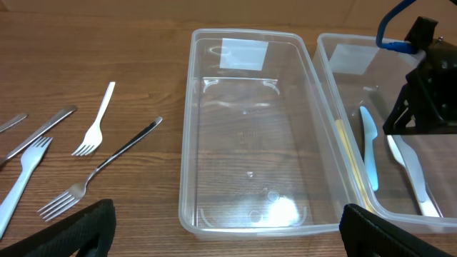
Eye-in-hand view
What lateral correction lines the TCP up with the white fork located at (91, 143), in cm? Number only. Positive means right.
-20.9
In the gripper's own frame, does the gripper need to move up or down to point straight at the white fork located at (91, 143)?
down
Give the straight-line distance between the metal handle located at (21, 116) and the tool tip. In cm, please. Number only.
43.2
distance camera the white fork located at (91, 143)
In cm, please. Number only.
34.9
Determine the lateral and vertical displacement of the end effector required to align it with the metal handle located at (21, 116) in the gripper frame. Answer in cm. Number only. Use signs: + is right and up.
-33.2, -7.2
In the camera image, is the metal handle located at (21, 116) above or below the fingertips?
above
